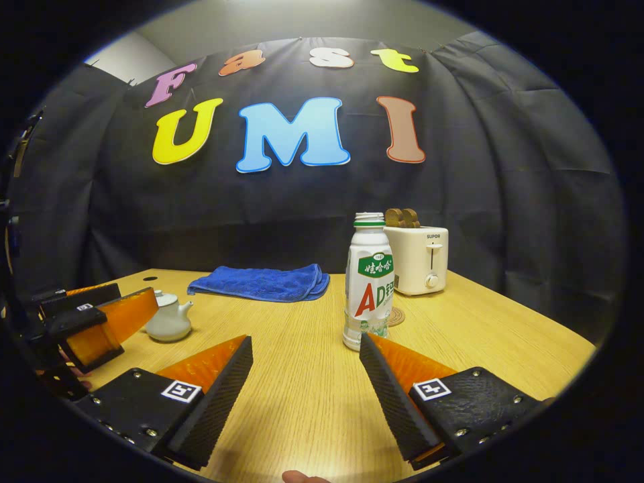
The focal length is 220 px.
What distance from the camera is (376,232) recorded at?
240 millimetres

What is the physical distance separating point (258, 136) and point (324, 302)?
0.594m

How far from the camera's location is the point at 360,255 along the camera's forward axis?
0.785 ft

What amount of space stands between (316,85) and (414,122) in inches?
15.56

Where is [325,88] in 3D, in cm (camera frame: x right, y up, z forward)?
(2.7, 64.2, 60.4)

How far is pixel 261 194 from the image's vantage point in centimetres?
62.3

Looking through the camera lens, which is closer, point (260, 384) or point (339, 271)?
point (260, 384)

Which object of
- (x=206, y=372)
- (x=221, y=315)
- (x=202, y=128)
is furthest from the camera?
(x=202, y=128)

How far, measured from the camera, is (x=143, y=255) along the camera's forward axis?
0.623 meters

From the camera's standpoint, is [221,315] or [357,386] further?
[221,315]

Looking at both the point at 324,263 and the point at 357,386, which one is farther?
the point at 324,263

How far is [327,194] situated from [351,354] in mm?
508

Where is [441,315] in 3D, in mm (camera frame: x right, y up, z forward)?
(225, -152, 332)

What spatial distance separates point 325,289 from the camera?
1.725 ft

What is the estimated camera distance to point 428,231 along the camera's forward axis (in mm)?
415

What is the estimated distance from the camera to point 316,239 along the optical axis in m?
0.652

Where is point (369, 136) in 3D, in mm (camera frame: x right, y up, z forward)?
(163, 394, 624)

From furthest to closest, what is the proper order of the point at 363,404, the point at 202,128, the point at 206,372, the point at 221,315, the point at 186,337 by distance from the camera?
the point at 202,128 > the point at 221,315 > the point at 186,337 > the point at 363,404 > the point at 206,372

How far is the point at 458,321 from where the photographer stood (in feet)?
0.979

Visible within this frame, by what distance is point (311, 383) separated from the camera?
18.7 cm

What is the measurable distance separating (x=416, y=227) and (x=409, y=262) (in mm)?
116

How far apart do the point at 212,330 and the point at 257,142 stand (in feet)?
2.005

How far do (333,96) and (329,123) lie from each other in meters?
0.150
